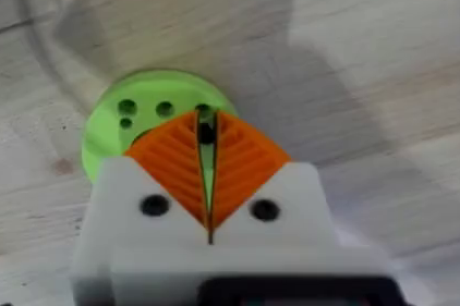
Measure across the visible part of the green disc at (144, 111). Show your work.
Physical size ≈ 7.5 cm
Edges: (80, 142), (209, 81)
Size in the image = √((209 − 80)² + (142 − 81)²) = 143 px
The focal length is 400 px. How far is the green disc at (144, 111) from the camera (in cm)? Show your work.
Distance from the camera = focal length × physical size ÷ size in the image = 400 × 7.5 ÷ 143 = 21.0 cm
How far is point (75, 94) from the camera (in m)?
0.219
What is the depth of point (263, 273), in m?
0.077
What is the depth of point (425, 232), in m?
0.265
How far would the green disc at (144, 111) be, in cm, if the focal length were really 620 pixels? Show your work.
Distance from the camera = focal length × physical size ÷ size in the image = 620 × 7.5 ÷ 143 = 32.5 cm
